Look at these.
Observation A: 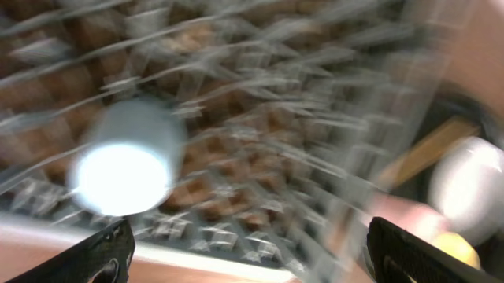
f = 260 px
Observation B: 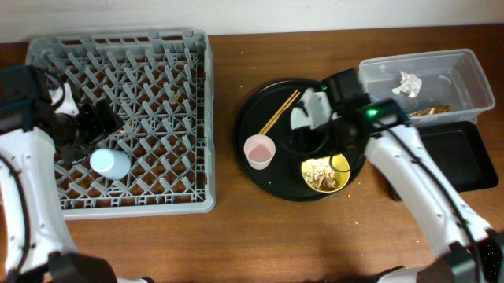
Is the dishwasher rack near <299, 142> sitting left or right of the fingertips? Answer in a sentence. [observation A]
Relative to the gripper, the dishwasher rack near <299, 142> is on the right.
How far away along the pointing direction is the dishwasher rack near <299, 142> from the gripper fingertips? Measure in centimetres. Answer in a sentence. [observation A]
Projected onto the approach axis, the distance from the fingertips to the dishwasher rack near <299, 142> comes to 23 cm.
